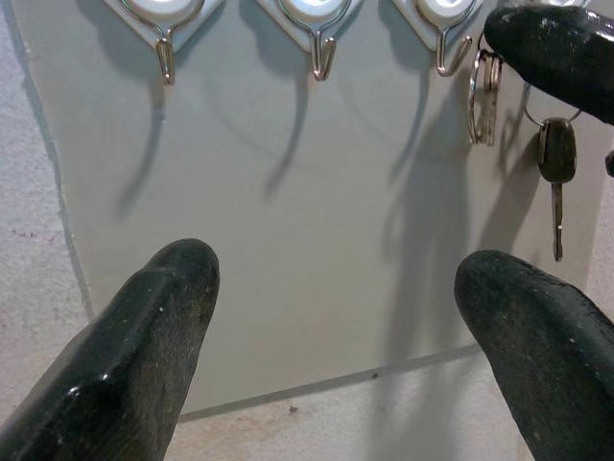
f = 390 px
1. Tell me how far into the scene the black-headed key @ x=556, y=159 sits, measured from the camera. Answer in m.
~0.195 meters
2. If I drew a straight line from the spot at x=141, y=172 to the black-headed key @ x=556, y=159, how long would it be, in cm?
~19.8 centimeters
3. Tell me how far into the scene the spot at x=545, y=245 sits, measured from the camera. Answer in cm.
~23.7 centimeters
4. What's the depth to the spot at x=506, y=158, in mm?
~211 millimeters
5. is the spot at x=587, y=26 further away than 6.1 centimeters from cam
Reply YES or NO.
YES
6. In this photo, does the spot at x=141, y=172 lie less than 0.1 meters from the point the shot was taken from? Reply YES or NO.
NO
